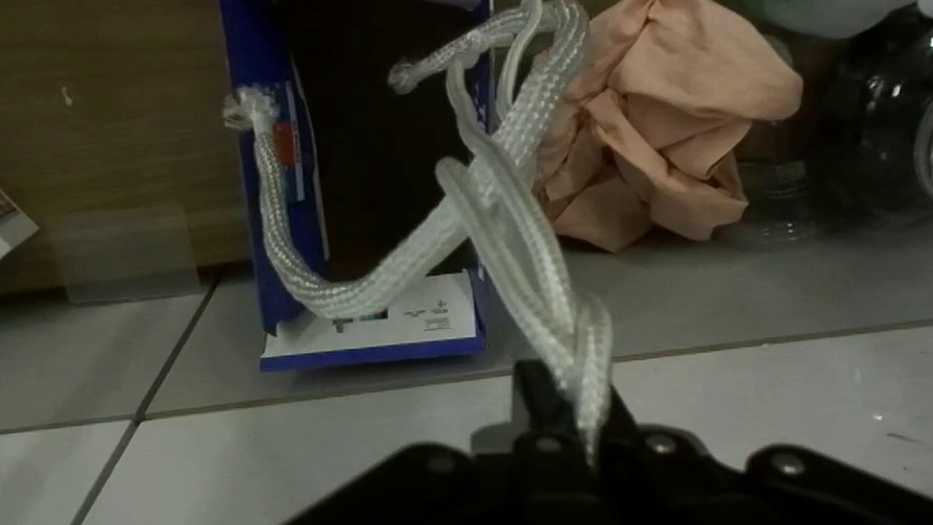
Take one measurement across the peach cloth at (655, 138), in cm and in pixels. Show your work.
Actual size ≈ 22.9 cm
Opposite edges: (599, 246), (725, 8)
Size in the image = √((725 − 599)² + (246 − 8)²) = 269 px
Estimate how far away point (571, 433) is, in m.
0.14
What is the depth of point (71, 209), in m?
0.73
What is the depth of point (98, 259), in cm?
75.5
